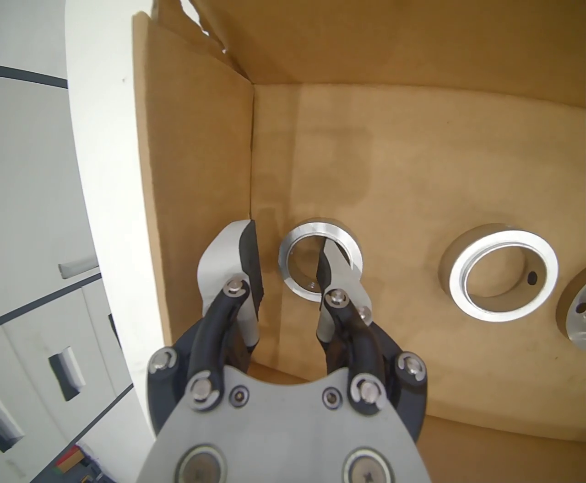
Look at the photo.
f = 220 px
Give the depth of pixel (x=107, y=331) relative to the camera. (Unit: centimeters) The depth is 49.5 cm.
Pixel (x=355, y=349) is how far from the camera? (Unit: centimeters) Looks like 6.8 cm.
What is the Euclidean distance between pixel (x=107, y=331) and pixel (x=274, y=358)? (Unit: centimeters) I'd say 53.8 cm.
Estimate the distance from the camera to pixel (x=211, y=252). (Unit: centimeters) That's 9.6 cm.
